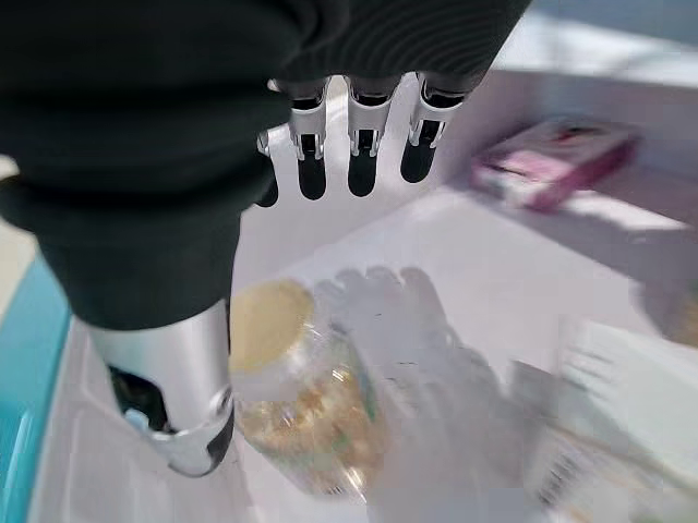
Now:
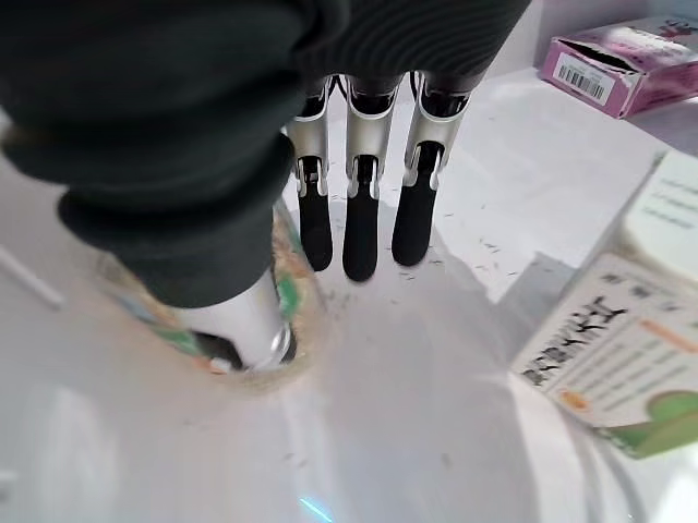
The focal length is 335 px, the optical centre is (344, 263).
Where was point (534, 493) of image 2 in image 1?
out of view
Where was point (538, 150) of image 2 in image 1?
[487, 257]
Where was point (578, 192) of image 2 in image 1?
[529, 291]
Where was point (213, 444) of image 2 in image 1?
out of view
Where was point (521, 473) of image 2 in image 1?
out of view
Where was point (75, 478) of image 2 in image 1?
out of view
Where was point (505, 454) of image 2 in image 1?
out of view
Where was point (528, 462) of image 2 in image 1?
out of view
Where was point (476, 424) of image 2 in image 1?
out of view
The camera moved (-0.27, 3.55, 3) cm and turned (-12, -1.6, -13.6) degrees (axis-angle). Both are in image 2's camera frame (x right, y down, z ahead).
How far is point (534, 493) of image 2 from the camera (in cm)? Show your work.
Same point in image 1: out of view, so can't triangulate
Estimated depth ≈ 8.7 cm
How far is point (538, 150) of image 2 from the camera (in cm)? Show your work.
Same point in image 1: (487, 257)
Lens distortion: small
With the camera's turn undone = (487, 257) rotated by (12, 1.6, 13.6) degrees = (506, 222)
Shift in y = 222 - 150 = 72 px
Pixels from centre = 222 - 263 = -41 px
Depth = (focal length * move down - pixels from centre * move ahead) / shift = (335 * 3.55 - (-41) * 3) / 72 = (1189.25 - (-123)) / 72 = 1312.25 / 72 = 18.2 cm
